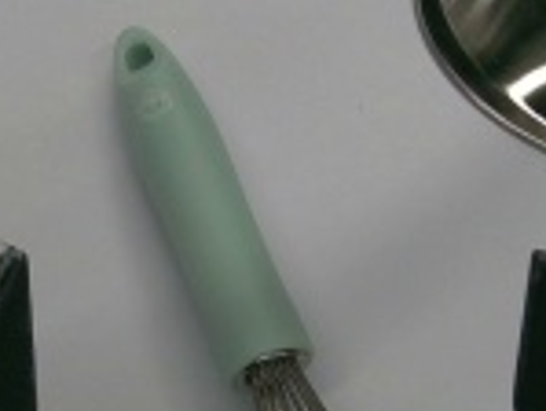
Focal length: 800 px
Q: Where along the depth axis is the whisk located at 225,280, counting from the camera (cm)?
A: Depth: 19.4cm.
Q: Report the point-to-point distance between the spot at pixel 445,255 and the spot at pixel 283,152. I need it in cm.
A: Estimated: 5.7cm.
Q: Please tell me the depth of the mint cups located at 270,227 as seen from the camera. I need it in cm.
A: This photo doesn't show any mint cups.
